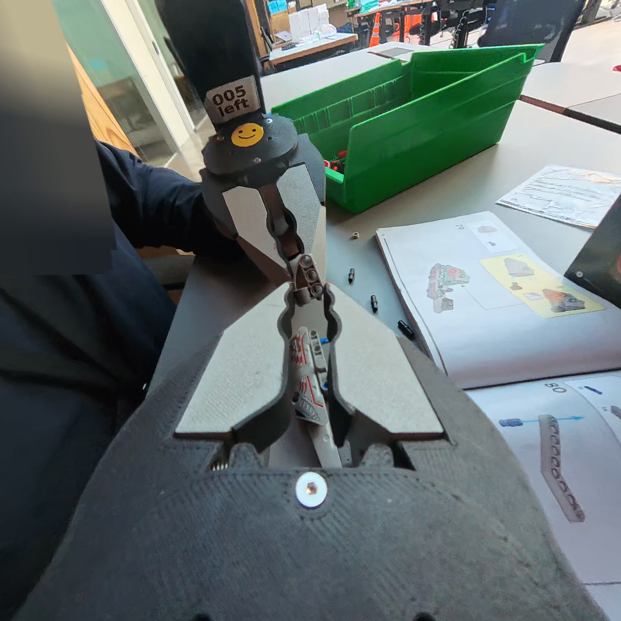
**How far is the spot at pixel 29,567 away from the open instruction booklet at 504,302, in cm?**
Best guess: 35.6 cm.

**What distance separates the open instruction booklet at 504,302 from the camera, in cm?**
The depth is 19.9 cm.

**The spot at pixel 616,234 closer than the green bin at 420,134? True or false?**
true

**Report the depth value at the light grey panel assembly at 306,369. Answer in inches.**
Depth: 7.6 in.

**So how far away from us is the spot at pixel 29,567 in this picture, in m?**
I'd estimate 0.155 m.

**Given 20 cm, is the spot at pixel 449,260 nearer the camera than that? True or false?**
false

